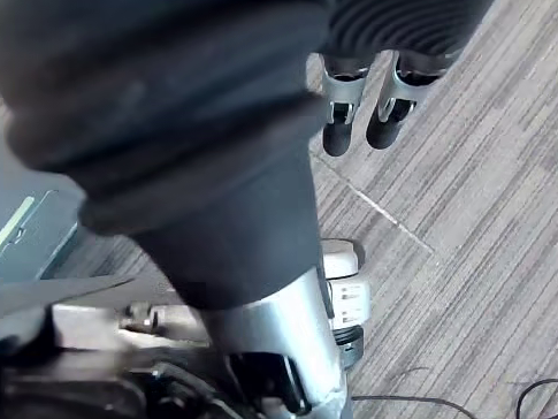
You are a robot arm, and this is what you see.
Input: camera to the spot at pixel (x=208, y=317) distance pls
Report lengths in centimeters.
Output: That's 6.3 centimeters.
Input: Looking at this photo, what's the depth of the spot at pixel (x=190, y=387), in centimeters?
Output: The camera is 5.9 centimeters from the spot at pixel (x=190, y=387).
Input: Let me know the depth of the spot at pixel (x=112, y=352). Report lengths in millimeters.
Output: I'd say 71 millimeters.
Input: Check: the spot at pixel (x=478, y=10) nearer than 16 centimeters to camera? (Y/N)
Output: Y.
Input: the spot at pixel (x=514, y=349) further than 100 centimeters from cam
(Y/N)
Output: N.
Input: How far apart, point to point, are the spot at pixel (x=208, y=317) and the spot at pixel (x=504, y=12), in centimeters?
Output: It's about 83.6 centimeters.
